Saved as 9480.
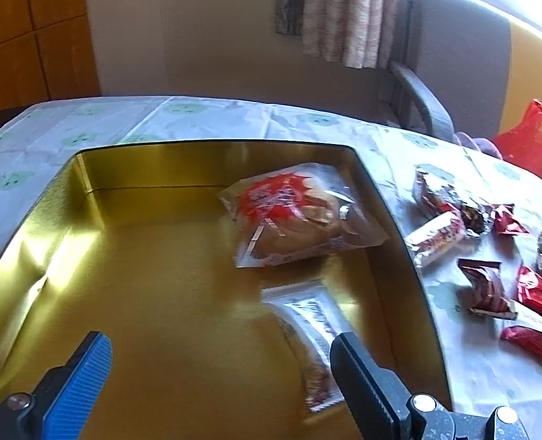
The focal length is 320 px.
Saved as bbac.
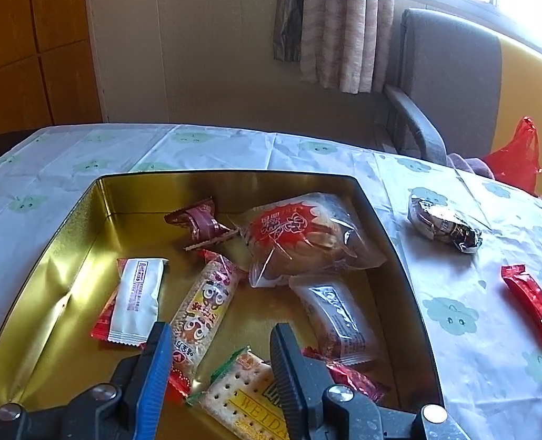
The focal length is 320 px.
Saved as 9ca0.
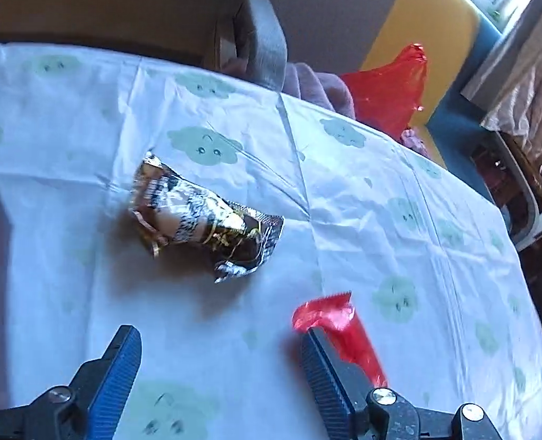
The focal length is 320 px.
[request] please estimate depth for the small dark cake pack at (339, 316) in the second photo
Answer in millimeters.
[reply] Around 229 mm
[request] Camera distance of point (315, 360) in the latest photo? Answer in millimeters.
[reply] Around 96 mm
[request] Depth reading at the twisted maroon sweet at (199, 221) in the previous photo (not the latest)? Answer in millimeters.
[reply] Around 282 mm
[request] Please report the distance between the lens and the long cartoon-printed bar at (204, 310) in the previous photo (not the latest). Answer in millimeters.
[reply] Around 214 mm
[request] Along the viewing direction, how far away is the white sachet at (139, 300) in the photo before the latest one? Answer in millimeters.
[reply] Around 223 mm
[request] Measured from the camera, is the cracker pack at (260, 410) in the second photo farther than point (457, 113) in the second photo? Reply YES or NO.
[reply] NO
